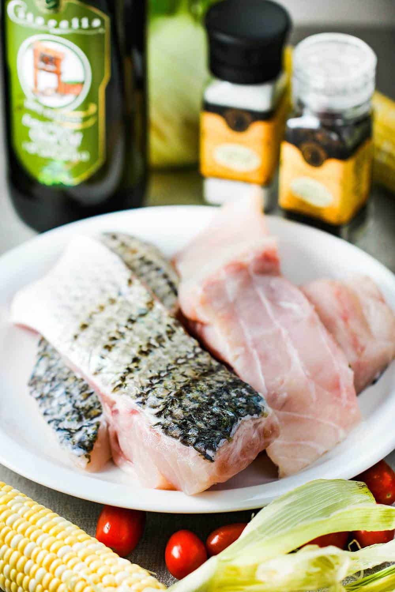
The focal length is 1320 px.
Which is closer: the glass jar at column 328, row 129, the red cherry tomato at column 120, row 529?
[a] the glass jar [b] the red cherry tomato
[b] the red cherry tomato
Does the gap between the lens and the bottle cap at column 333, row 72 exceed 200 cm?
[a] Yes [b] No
[b] No
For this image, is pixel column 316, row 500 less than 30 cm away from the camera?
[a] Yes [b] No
[b] No
